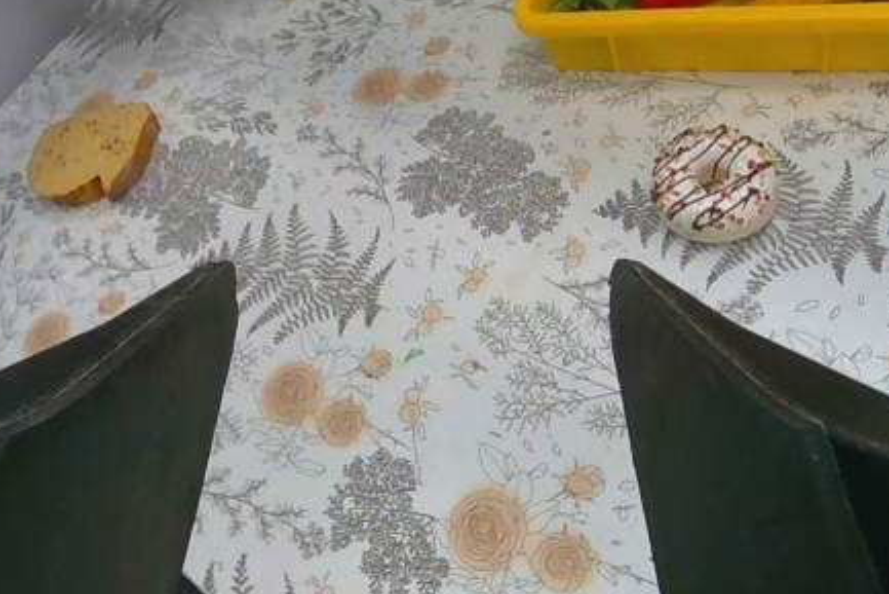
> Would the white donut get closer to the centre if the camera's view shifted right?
yes
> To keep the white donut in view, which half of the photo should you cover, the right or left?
left
